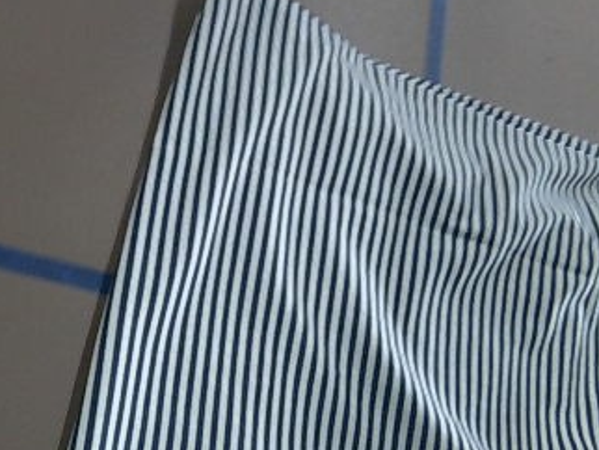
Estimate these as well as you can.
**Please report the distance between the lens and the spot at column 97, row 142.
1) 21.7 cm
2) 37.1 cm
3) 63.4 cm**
2)

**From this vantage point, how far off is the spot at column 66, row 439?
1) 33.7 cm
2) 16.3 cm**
1)

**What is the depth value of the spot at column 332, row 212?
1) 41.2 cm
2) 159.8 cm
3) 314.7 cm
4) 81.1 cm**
1)

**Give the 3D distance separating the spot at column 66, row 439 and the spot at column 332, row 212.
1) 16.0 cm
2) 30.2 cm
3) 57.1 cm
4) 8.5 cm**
1)

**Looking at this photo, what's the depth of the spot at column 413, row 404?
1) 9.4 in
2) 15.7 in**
2)

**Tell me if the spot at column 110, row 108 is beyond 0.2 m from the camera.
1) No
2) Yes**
2)

